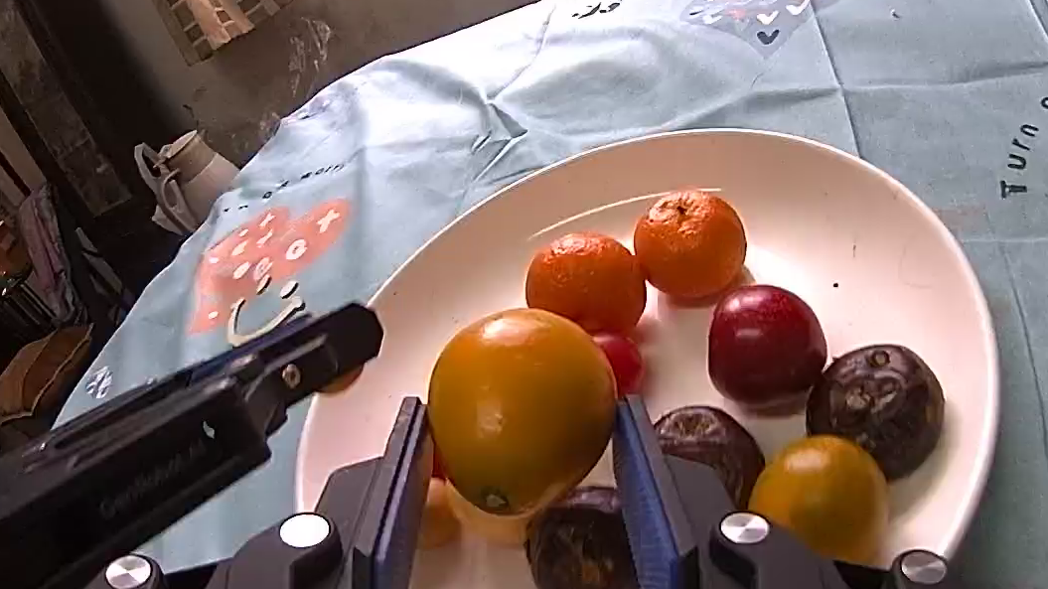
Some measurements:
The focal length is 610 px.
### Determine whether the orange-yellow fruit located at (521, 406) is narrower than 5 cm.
Yes

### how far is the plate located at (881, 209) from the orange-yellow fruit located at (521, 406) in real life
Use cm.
17.2 cm

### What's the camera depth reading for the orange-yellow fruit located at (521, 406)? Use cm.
10.7 cm

